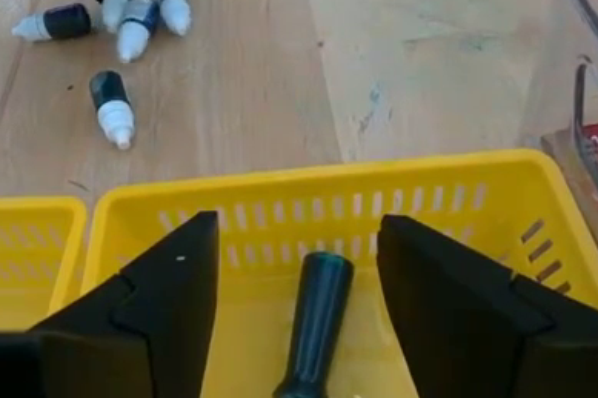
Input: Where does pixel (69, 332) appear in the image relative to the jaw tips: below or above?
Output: Below
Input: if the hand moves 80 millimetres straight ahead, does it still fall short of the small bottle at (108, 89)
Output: Yes
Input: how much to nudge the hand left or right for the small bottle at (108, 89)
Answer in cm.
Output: Left by 8.5 centimetres
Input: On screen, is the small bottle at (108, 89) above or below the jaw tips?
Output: Above
